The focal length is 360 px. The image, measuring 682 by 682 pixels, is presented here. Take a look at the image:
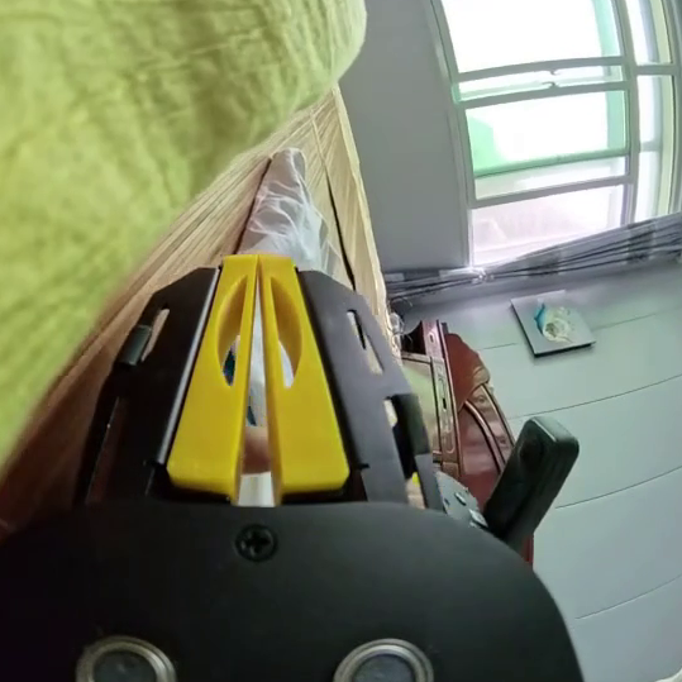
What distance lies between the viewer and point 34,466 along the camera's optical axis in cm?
12.6

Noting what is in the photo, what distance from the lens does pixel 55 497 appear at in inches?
5.32

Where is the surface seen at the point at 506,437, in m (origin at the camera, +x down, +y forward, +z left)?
(0.780, 2.723, -1.314)

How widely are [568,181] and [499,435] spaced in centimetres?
268.3

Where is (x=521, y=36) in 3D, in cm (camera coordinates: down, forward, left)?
(-256.1, 232.3, -186.9)

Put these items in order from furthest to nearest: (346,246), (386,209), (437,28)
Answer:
(386,209)
(437,28)
(346,246)

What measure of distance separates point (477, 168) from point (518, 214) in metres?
0.73

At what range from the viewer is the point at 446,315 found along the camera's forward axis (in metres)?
3.98

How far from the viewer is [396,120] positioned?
2.93m

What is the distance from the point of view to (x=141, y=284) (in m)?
0.22

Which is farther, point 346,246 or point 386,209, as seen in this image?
point 386,209

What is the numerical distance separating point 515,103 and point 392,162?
4.532 feet

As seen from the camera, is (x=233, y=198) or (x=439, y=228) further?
(x=439, y=228)

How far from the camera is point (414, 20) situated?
2.32 meters

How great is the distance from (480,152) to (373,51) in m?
1.43

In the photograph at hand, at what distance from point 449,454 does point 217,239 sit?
8.340ft

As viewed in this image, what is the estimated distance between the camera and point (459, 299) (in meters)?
4.07

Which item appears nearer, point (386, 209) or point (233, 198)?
point (233, 198)

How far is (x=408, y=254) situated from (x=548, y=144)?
191.1 cm

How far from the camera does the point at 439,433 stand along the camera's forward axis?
2618 millimetres

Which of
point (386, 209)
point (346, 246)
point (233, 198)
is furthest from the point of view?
point (386, 209)

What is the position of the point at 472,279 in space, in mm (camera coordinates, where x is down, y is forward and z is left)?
(-628, 3885, -1478)

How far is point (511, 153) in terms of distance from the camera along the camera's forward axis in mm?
3157
